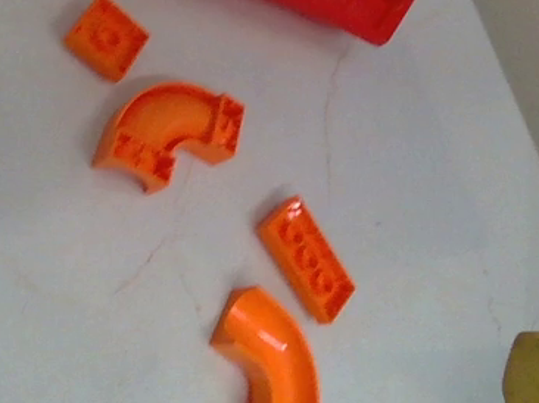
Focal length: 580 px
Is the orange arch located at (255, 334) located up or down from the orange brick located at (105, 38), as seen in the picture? Down.
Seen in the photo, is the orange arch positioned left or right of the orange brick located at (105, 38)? Right.
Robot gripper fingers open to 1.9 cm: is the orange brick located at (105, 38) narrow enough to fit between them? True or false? False.
